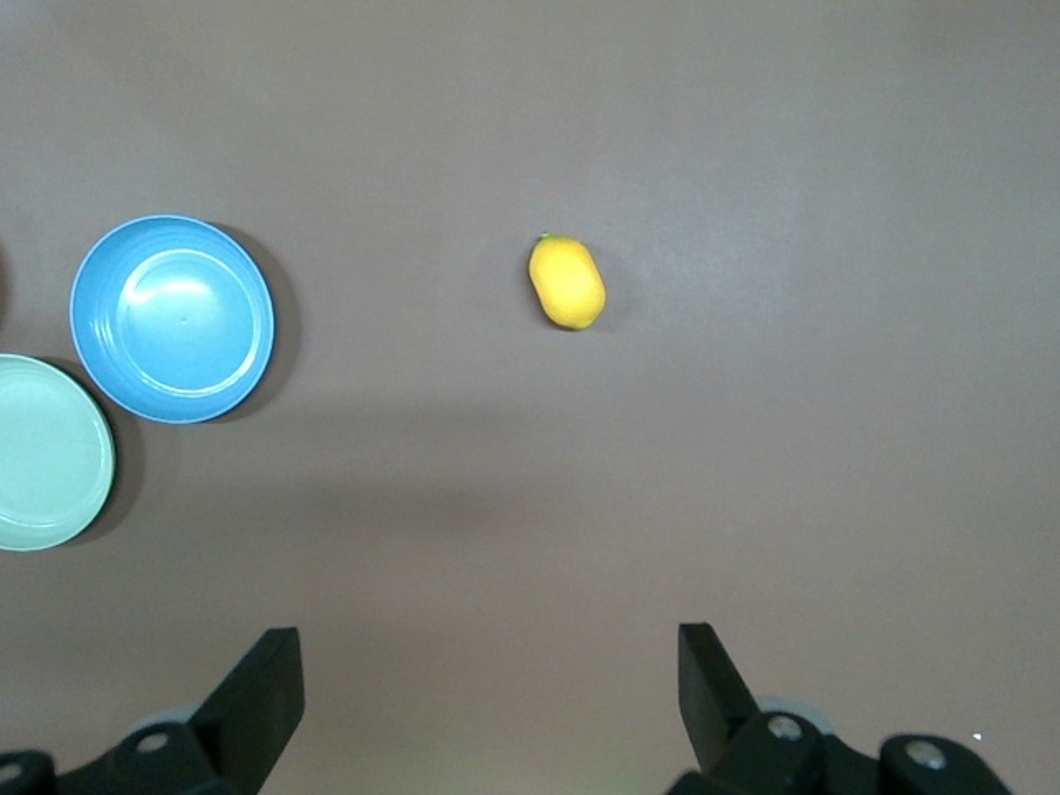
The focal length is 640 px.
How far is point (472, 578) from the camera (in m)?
0.657
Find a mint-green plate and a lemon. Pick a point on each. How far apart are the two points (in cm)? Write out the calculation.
Mint-green plate: pixel (48, 452), depth ~ 65.1 cm
Lemon: pixel (567, 282), depth ~ 56.7 cm
Difference in the image plane ~ 55.0 cm
Depth difference = 65.1 - 56.7 = 8.4 cm
Distance = sqrt(difference in the image plane**2 + depth difference**2) = sqrt(55.0**2 + 8.4**2) = 55.6 cm
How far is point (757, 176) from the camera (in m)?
0.595
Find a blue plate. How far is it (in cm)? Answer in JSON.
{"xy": [174, 320], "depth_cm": 63.0}
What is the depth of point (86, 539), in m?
0.672
